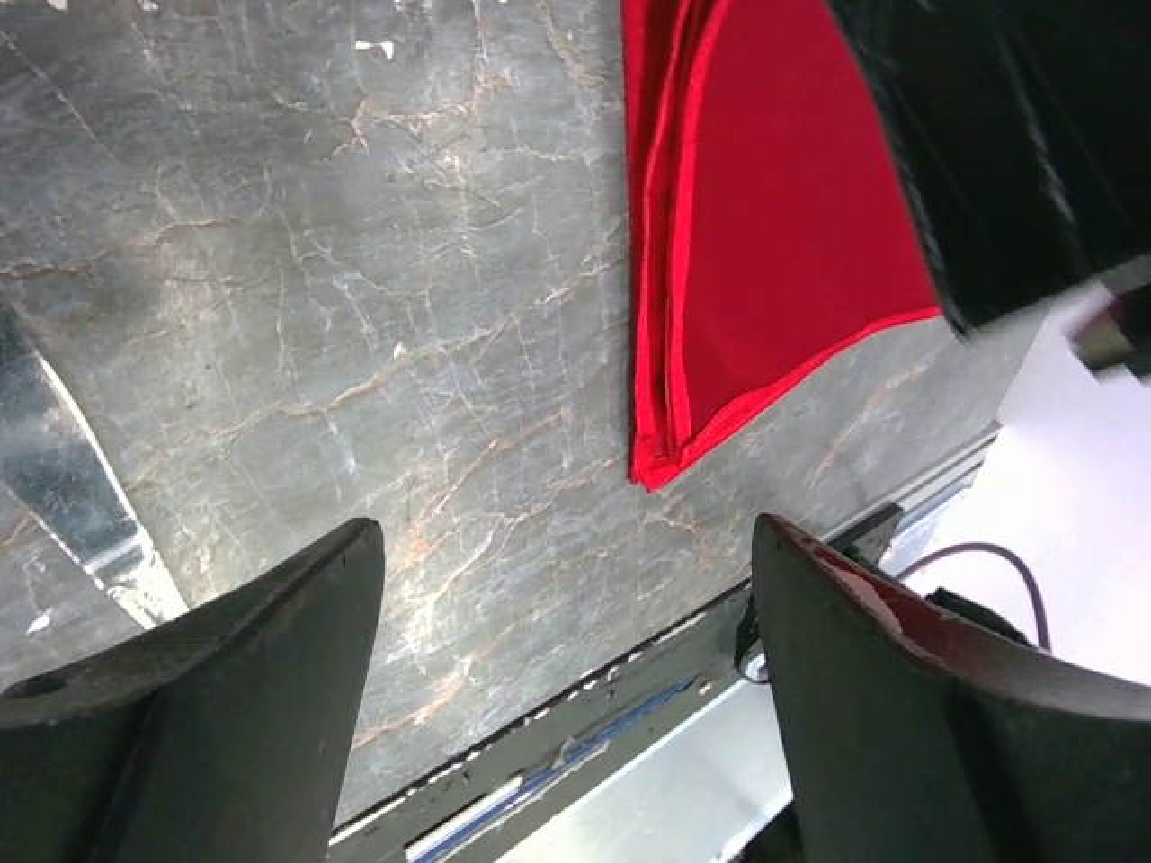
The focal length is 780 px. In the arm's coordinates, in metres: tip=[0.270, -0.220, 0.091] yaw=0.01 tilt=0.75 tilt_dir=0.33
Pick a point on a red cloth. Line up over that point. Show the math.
Red cloth: pixel (776, 250)
Where the gripper would land: (348, 355)
Error right in the picture ~ 0.182 m
Error up in the picture ~ -0.027 m (measured parallel to the ground, though from here the point appears above the landing spot)
Picture right, in the arm's axes = (cos(yaw), sin(yaw)) = (cos(0.01), sin(0.01)) = (1.000, 0.010)
Picture up, in the arm's axes = (-sin(yaw), cos(yaw)) = (-0.010, 1.000)
Move = error right * picture right + error up * picture up = 0.182 * (1.000, 0.010) + (-0.027) * (-0.010, 1.000) = (0.182, -0.025) m
Target = tip + move = (0.270, -0.220) + (0.182, -0.025) = (0.452, -0.245) m
Length of the move = sqrt(0.182**2 + (-0.025)**2) = 0.184 m
Already lined up (within 0.02 m)? 0.184 >= 0.02, so no
